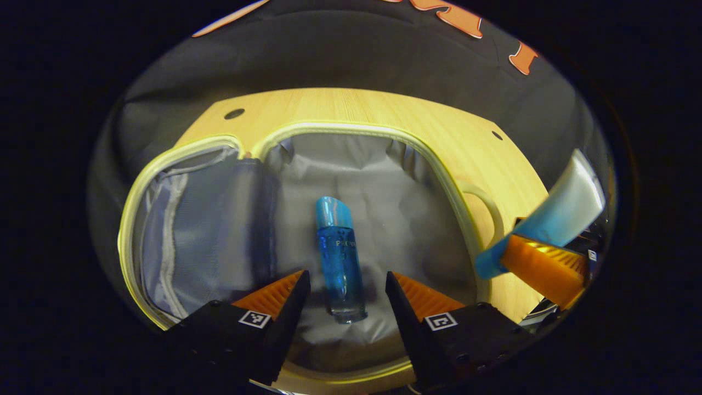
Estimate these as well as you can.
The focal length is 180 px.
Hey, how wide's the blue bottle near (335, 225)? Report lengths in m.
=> About 0.035 m.
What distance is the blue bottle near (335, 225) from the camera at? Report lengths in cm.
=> About 17.3 cm.
